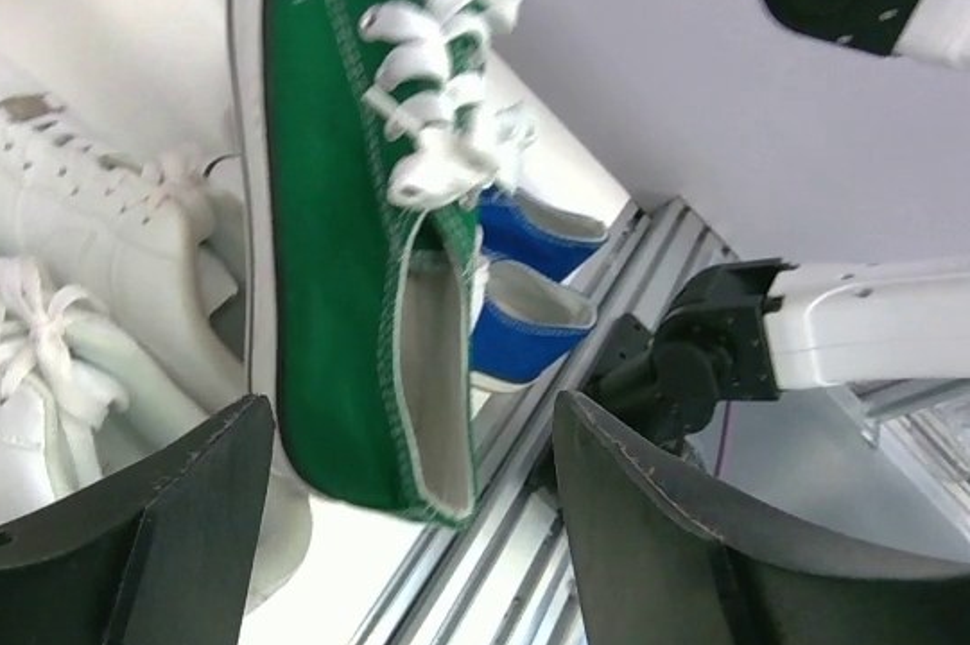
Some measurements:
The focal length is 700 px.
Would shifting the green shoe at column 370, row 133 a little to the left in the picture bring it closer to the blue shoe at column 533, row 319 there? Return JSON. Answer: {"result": "no"}
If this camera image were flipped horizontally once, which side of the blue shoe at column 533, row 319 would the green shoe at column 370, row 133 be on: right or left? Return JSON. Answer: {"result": "right"}
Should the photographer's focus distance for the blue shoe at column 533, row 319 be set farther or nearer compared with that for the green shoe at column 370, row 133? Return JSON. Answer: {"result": "farther"}
